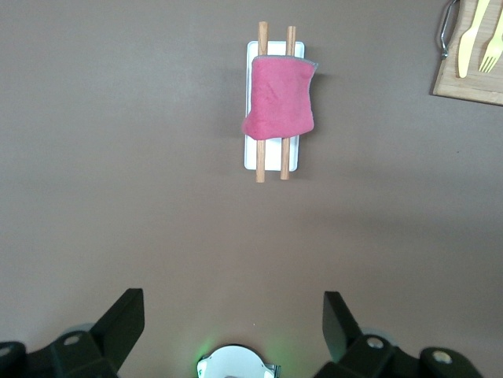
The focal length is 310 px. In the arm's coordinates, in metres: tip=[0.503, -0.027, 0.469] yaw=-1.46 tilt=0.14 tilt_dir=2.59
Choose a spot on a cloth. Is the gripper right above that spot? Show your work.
Cloth: at (279, 98)
Spot straight below the gripper: (268, 176)
Offset right in the image ~ 0.023 m
Offset up in the image ~ 0.142 m
Image right, in the arm's axes = (cos(yaw), sin(yaw)) = (cos(-1.46), sin(-1.46)) = (0.111, -0.994)
Image up, in the arm's axes = (-sin(yaw), cos(yaw)) = (0.994, 0.111)
Move = offset right * image right + offset up * image up = 0.023 * (0.111, -0.994) + 0.142 * (0.994, 0.111) = (0.144, -0.007) m
Target = tip + move = (0.503, -0.027) + (0.144, -0.007) = (0.647, -0.034) m
Length of the move = sqrt(0.144**2 + (-0.007)**2) = 0.144 m
Lined up (within 0.02 m)? 0.144 >= 0.02, so no
